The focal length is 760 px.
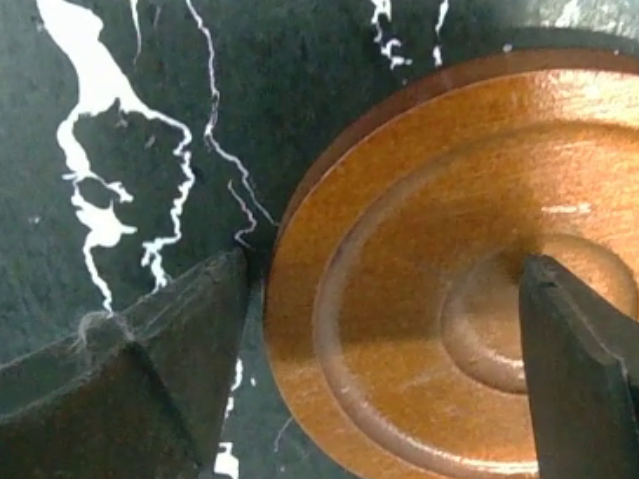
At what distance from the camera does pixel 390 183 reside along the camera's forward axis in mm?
131

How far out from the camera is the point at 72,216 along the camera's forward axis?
0.152 m

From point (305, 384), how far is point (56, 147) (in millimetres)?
66

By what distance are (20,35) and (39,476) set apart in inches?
3.37

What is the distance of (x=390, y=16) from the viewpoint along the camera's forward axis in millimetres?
126

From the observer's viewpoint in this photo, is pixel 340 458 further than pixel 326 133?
Yes

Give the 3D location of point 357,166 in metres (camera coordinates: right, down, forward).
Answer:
(0.007, -0.013, 0.129)

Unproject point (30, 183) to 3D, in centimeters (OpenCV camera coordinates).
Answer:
(-5.3, -1.1, 14.8)

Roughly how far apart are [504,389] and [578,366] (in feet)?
0.227

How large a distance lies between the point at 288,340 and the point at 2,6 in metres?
0.078

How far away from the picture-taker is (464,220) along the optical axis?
138 mm

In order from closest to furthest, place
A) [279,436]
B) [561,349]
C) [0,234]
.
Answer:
1. [561,349]
2. [0,234]
3. [279,436]

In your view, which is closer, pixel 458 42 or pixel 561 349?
pixel 561 349

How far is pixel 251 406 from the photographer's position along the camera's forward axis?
0.177 meters

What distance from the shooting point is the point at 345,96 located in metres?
0.134

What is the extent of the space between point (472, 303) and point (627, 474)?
7.5 centimetres

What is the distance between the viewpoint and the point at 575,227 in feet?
0.452

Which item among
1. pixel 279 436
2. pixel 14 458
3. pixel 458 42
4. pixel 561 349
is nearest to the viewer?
pixel 14 458

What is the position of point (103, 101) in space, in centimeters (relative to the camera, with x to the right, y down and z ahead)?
(-3.8, -2.5, 13.8)

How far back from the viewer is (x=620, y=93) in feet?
0.389

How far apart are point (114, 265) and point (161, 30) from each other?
0.051 meters

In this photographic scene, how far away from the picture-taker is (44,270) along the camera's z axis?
0.521ft

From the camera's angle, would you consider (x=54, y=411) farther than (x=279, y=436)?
No
